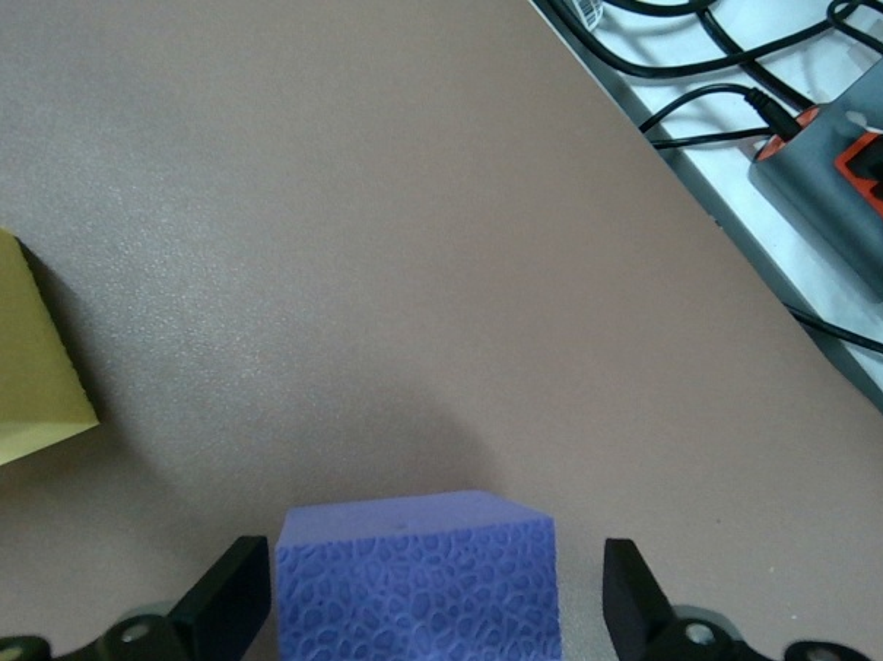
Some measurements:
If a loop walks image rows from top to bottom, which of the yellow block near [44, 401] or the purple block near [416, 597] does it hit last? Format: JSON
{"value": "the purple block"}
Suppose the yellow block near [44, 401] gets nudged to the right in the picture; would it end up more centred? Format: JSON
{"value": "yes"}
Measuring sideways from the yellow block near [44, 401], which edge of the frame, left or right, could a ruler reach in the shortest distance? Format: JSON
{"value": "left"}
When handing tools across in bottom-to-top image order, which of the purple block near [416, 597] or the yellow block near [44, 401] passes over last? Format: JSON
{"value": "the yellow block"}
